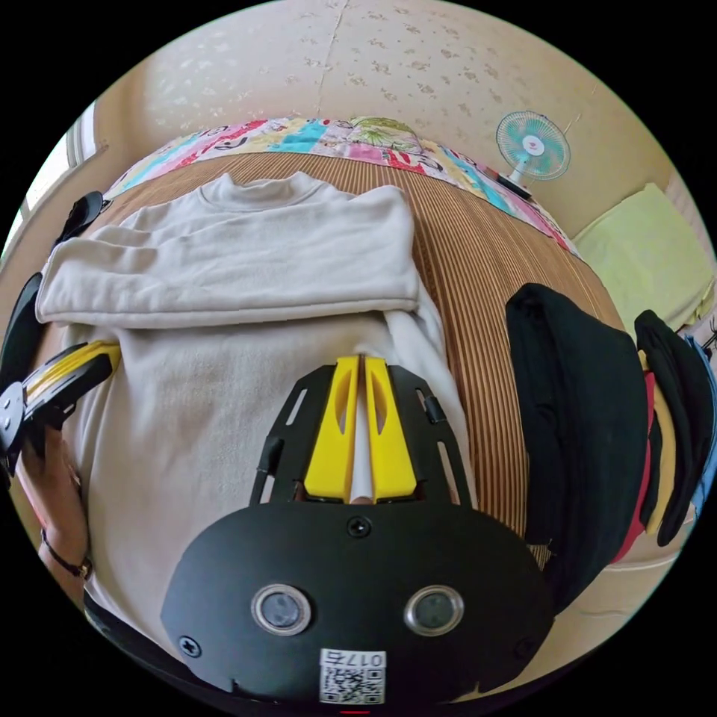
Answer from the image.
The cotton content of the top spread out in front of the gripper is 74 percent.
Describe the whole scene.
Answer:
A long-sleeved top lies partly folded on a striped surface, with a gripper right in front of it and a second gripper at the left beside a person's hand. More folded clothes are on the right. A fan stands near a patterned wall in the background.
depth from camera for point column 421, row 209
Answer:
About 28.1 centimeters.
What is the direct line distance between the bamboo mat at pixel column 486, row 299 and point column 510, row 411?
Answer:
About 13.3 centimeters.
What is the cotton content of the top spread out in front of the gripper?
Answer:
Its cotton content is 74 percent.
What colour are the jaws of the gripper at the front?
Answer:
The jaws are yellow.
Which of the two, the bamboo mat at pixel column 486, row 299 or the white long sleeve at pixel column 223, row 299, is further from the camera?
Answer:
The bamboo mat.
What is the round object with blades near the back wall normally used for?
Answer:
It is an electric fan, used to move air and keep people cool.
